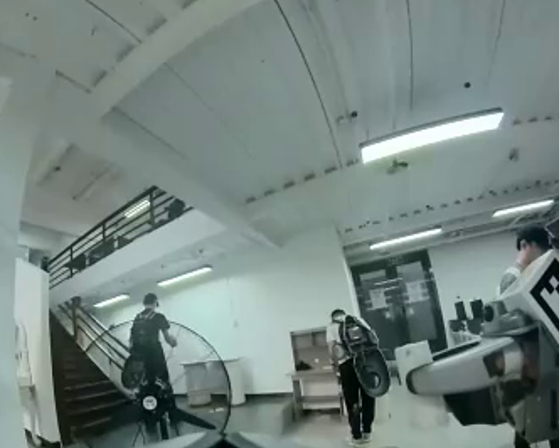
The real-world distance between the spot at pixel <290, 330> and the spot at pixel <398, 410> is approximately 6.1 feet.
The real-world distance between the spot at pixel <295, 144> and the spot at pixel <95, 191> is approximately 19.1 feet.
The real-world distance between the spot at pixel <138, 283> and the spot at pixel <233, 325> is approximately 6.7 feet.
